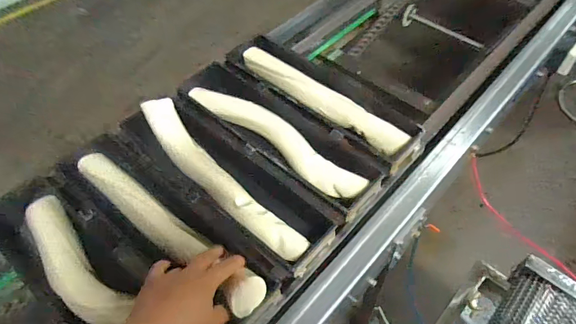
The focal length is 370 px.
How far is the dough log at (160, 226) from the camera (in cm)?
50.6
